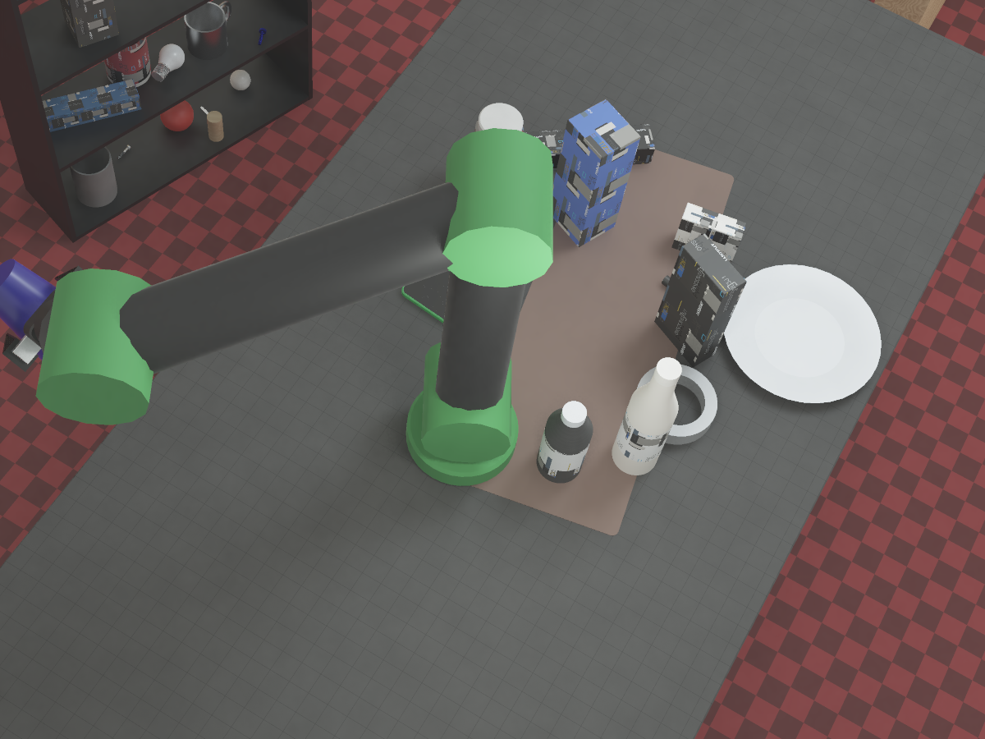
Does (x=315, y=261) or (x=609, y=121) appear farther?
(x=609, y=121)

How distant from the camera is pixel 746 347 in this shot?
2.081 metres

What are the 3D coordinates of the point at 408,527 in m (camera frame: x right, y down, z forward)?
(-0.105, 0.198, 1.917)

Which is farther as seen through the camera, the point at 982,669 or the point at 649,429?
the point at 982,669

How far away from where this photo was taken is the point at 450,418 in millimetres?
1828

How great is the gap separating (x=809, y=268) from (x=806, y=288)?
1.21 inches

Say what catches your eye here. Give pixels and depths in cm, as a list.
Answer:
- bottle (648, 420): 185.7 cm

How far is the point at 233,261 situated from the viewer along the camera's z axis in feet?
4.964

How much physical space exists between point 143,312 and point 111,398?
9.1cm

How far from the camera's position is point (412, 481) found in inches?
76.71

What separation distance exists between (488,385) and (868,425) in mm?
1406

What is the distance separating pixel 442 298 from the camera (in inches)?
81.73

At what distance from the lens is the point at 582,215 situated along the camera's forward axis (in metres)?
2.089

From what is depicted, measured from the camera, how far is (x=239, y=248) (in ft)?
9.965

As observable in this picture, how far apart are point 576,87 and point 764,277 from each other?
16.44 inches

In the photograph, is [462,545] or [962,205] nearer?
[462,545]

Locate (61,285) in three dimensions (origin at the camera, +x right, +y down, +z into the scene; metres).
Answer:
(-0.429, -0.084, 1.525)

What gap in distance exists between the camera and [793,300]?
2.135 m
